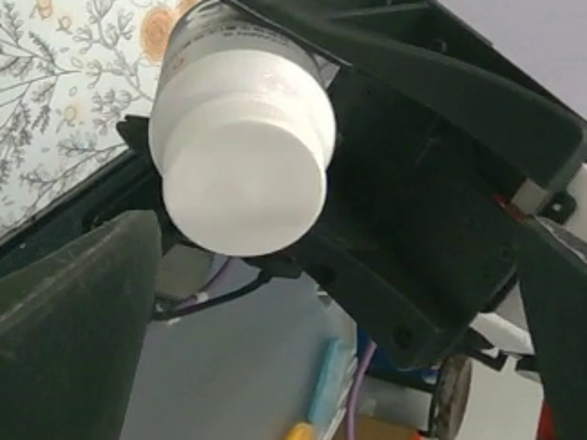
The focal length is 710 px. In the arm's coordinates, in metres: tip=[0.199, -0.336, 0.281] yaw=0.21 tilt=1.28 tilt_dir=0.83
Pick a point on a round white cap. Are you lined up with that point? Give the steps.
Round white cap: pixel (241, 167)
Spot straight below the gripper: (161, 205)
Offset right in the image ≈ 0.012 m
Offset up in the image ≈ 0.007 m
Image right, in the arm's axes = (cos(yaw), sin(yaw)) = (cos(0.21), sin(0.21)) = (0.978, 0.208)
Image up, in the arm's axes = (-sin(yaw), cos(yaw)) = (-0.208, 0.978)
Move = offset right · image right + offset up · image up = 0.012 · (0.978, 0.208) + 0.007 · (-0.208, 0.978) = (0.010, 0.009) m
New position = tip + move = (0.199, -0.336) + (0.010, 0.009) = (0.209, -0.327) m
Length of the move = √(0.010² + 0.009²) = 0.013 m
Lined up (within 0.02 m)? 0.013 < 0.02, so yes
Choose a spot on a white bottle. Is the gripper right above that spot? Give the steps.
White bottle: pixel (241, 129)
Spot straight below the gripper: (161, 205)
Offset right in the image ≈ 0.011 m
Offset up in the image ≈ 0.017 m
Image right, in the arm's axes = (cos(yaw), sin(yaw)) = (cos(0.21), sin(0.21)) = (0.978, 0.208)
Image up, in the arm's axes = (-sin(yaw), cos(yaw)) = (-0.208, 0.978)
Move = offset right · image right + offset up · image up = 0.011 · (0.978, 0.208) + 0.017 · (-0.208, 0.978) = (0.007, 0.019) m
New position = tip + move = (0.199, -0.336) + (0.007, 0.019) = (0.206, -0.317) m
Length of the move = √(0.007² + 0.019²) = 0.02025 m
Lined up (within 0.02 m)? 0.02025 ≥ 0.02, so no
